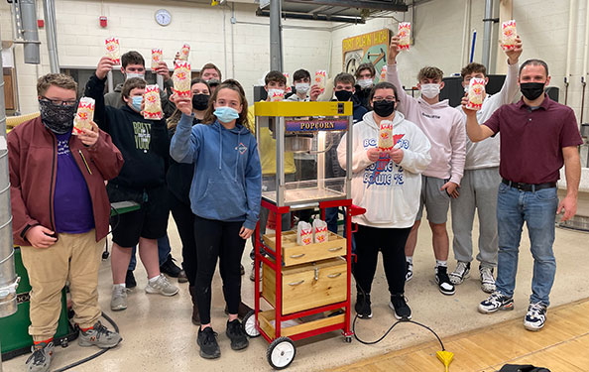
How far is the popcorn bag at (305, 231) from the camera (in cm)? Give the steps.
Edge pixels: (304, 221), (305, 245)
True size ~ 13.1 cm
Size in pixels = sqrt((305 - 304)**2 + (245 - 221)**2) = 24 px
Focal length ~ 440 px
Depth = focal length * true size / size in pixels = 440 * 13.1 / 24 = 240.2 cm
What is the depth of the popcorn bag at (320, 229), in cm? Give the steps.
Edge pixels: (318, 218), (319, 243)
True size ~ 13.5 cm
Size in pixels = sqrt((319 - 318)**2 + (243 - 218)**2) = 25 px
Depth = focal length * true size / size in pixels = 440 * 13.5 / 25 = 237.6 cm
